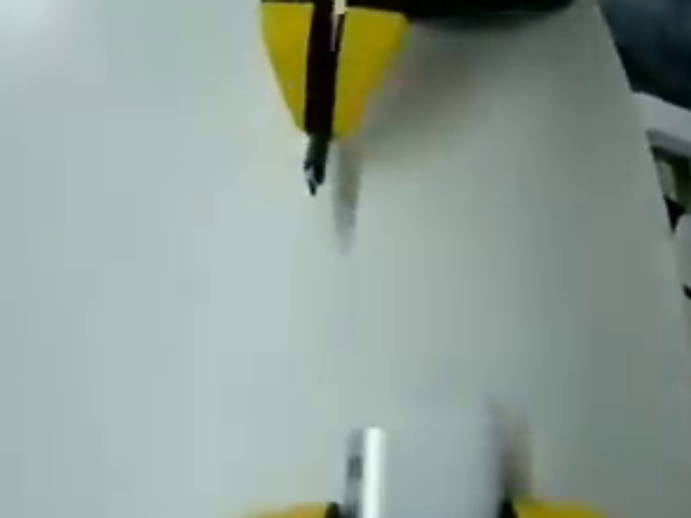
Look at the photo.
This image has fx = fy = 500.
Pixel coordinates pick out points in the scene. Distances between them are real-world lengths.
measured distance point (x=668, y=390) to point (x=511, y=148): 108 millimeters
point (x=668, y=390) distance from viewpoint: 128 millimeters
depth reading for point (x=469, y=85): 204 millimeters
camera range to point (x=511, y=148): 183 millimeters
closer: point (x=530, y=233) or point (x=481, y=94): Point (x=530, y=233)
